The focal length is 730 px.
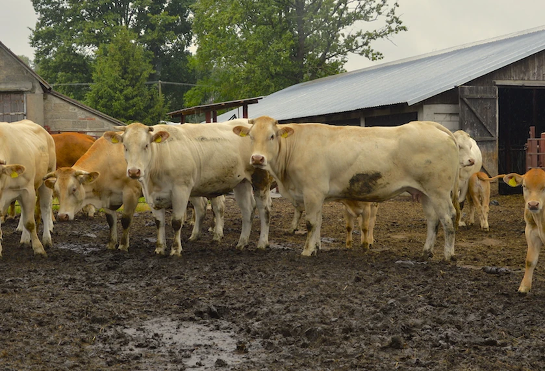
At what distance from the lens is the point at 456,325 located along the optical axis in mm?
5864

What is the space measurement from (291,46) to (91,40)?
16.5m

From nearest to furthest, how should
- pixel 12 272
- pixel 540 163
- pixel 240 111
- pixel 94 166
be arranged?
pixel 12 272, pixel 94 166, pixel 540 163, pixel 240 111

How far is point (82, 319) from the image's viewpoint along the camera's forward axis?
20.6 feet

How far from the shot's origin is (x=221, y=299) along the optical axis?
23.1 ft

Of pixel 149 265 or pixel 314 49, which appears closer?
pixel 149 265

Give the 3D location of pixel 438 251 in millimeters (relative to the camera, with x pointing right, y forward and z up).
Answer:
(2271, 9896, -905)

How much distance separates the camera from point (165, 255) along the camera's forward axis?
9.61m

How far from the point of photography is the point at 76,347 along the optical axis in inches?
214

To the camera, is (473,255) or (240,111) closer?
(473,255)

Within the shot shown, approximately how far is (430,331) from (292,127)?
457cm

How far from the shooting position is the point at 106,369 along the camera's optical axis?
495cm

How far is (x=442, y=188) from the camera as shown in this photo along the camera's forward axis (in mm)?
9088

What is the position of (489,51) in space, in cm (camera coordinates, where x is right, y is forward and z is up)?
(689, 2303, 425)

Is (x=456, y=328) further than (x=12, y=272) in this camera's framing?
No

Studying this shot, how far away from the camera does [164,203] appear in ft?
31.8

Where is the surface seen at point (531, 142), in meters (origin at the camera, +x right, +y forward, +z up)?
(5.65, 15.83, 0.94)

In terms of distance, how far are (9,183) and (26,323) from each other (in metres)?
3.53

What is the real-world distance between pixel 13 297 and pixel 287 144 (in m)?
4.10

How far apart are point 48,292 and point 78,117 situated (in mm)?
19880

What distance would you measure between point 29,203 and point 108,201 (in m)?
1.09

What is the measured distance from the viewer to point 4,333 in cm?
584

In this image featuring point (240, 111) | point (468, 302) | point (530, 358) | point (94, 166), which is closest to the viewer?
point (530, 358)
